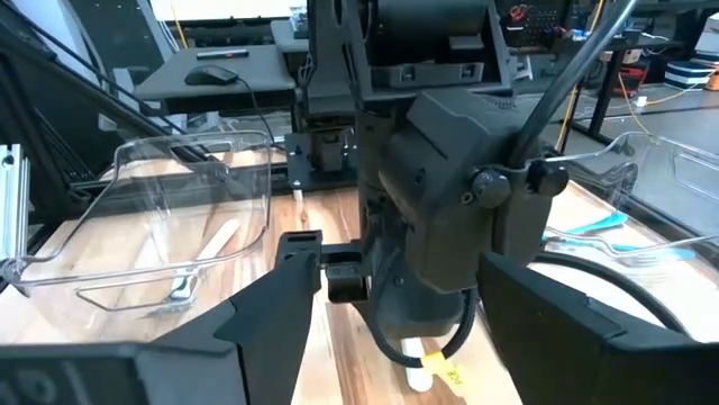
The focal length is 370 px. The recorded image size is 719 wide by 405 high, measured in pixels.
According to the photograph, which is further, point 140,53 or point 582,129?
point 582,129

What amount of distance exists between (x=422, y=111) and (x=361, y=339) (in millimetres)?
224

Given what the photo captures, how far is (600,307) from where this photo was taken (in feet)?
0.225

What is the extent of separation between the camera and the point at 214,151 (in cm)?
48.2

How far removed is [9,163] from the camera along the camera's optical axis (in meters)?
0.409

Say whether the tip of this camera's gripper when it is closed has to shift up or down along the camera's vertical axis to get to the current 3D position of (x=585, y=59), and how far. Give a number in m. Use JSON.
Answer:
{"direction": "up", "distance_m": 0.067}

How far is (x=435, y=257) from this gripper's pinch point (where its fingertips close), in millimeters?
42

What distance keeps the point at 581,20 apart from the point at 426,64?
8.385 feet

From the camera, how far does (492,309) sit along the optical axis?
0.094m

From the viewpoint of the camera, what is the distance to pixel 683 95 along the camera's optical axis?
3803 millimetres

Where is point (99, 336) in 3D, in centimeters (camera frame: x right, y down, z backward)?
(-23.4, 11.8, -31.5)

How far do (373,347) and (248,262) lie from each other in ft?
0.581

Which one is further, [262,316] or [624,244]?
[624,244]

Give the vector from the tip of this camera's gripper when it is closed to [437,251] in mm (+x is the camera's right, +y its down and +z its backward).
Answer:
(18, 1, -37)

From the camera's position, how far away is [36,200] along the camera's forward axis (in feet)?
1.478

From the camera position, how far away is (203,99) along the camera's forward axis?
814 mm

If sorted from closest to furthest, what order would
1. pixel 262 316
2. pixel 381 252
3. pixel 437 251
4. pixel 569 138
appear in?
pixel 262 316 < pixel 437 251 < pixel 381 252 < pixel 569 138

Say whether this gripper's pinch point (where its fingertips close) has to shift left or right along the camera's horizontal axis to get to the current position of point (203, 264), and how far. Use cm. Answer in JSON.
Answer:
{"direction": "left", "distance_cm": 12.7}

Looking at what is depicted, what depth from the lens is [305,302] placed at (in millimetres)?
93

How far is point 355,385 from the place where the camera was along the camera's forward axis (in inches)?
10.98

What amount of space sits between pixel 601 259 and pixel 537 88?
3.551 metres

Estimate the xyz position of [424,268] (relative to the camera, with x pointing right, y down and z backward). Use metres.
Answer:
(0.024, 0.027, -0.149)

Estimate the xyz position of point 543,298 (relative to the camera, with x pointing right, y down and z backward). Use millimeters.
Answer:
(36, 20, -73)

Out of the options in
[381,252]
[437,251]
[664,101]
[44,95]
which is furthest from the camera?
[664,101]

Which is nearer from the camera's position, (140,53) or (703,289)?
(703,289)

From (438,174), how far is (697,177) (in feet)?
1.366

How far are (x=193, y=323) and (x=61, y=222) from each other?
558 mm
